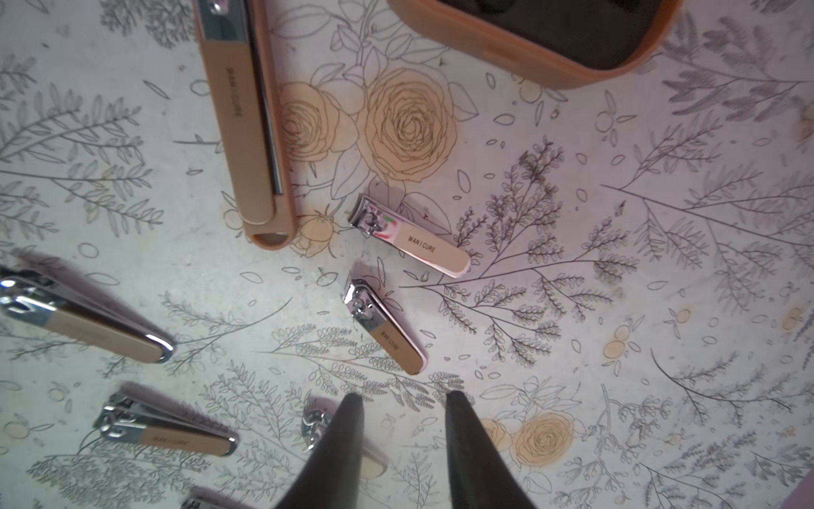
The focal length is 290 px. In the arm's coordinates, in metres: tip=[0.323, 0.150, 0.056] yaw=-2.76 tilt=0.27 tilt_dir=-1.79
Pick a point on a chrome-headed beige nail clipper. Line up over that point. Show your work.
Chrome-headed beige nail clipper: at (83, 324)
Where the gripper would land: (391, 346)
Gap right in the picture ≈ -0.120 m
Gap up in the picture ≈ 0.019 m
Picture right, in the arm's axes = (cos(yaw), sin(yaw)) = (cos(-2.76), sin(-2.76)) = (-0.928, -0.372)
Picture up, in the arm's axes = (-sin(yaw), cos(yaw)) = (0.372, -0.928)
Move = gap right × picture right + gap up × picture up = -0.120 × (-0.928, -0.372) + 0.019 × (0.372, -0.928) = (0.118, 0.027) m
Target = tip + move = (0.323, 0.150) + (0.118, 0.027) = (0.441, 0.177) m
Distance to move = √(0.118² + 0.027²) = 0.121 m
Lined up to begin with (within 0.02 m)? 0.121 ≥ 0.02, so no
